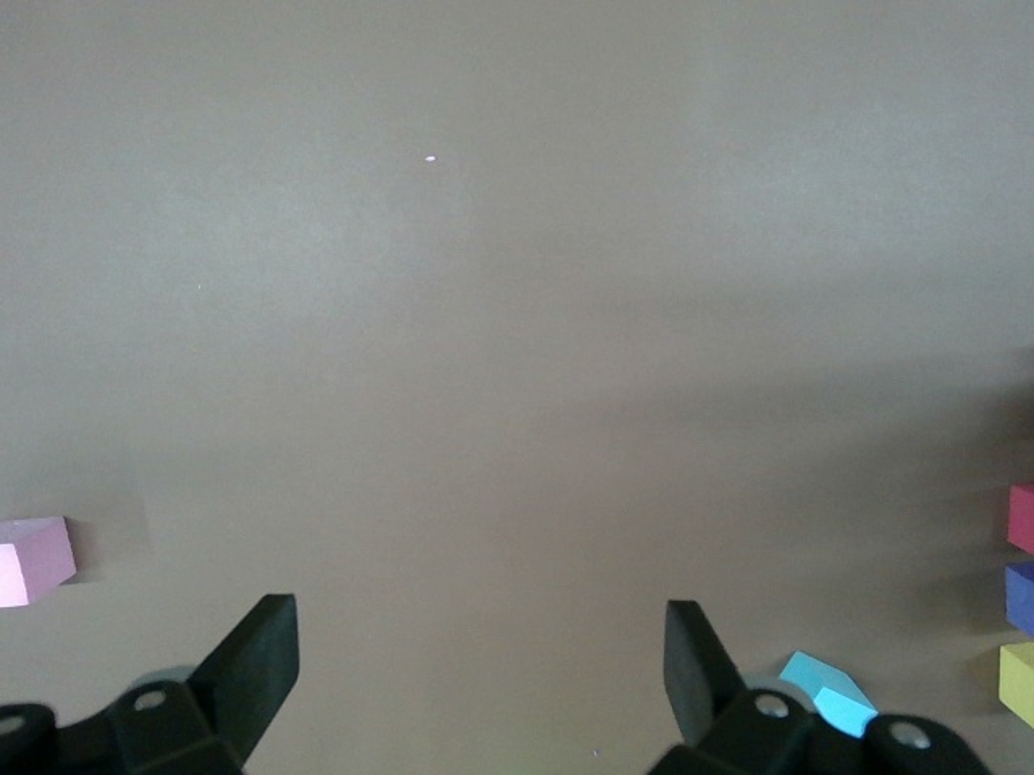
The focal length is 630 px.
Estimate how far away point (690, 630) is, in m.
0.130
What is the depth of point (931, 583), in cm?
62.3
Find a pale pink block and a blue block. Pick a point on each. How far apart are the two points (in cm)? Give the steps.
Pale pink block: at (37, 561), depth ≈ 56.3 cm
Blue block: at (837, 698), depth ≈ 58.1 cm
Difference in the image plane ≈ 74.7 cm
Depth difference = 58.1 - 56.3 = 1.8 cm
Total distance = sqrt(difference in the image plane^2 + depth difference^2) = sqrt(74.7^2 + 1.8^2) = 74.7 cm
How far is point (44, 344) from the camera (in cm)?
56.4
